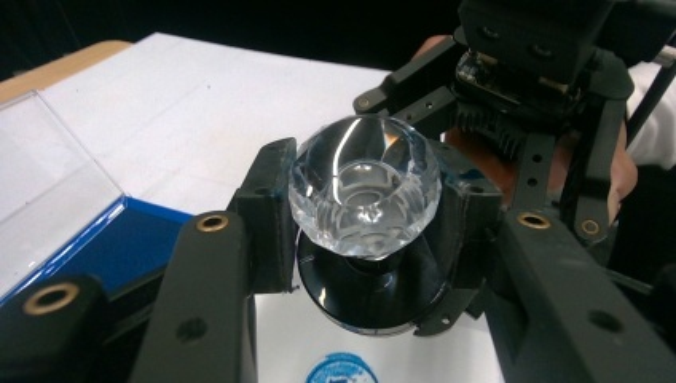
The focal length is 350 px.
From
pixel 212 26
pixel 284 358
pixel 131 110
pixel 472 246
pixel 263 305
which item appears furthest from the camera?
pixel 212 26

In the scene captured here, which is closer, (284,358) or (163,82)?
(284,358)

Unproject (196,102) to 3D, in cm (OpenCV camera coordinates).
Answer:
(-15.7, -9.9, 38.6)

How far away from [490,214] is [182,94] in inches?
15.81

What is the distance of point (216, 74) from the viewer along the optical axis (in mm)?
441

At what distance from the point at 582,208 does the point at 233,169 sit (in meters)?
0.255

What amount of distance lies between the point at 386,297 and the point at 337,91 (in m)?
0.359

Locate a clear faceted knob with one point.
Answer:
(365, 187)

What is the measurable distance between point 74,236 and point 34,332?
0.689ft

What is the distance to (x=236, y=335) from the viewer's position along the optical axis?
4.9 centimetres

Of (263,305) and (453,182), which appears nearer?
(453,182)

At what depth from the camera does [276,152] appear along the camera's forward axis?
0.100 meters

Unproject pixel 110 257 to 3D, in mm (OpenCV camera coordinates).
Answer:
(-140, 41, 212)

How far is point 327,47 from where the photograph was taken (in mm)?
709

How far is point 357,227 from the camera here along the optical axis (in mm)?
78

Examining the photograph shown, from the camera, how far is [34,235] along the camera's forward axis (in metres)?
0.239

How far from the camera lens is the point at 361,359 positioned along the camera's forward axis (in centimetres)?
19.0

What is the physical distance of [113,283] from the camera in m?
0.200
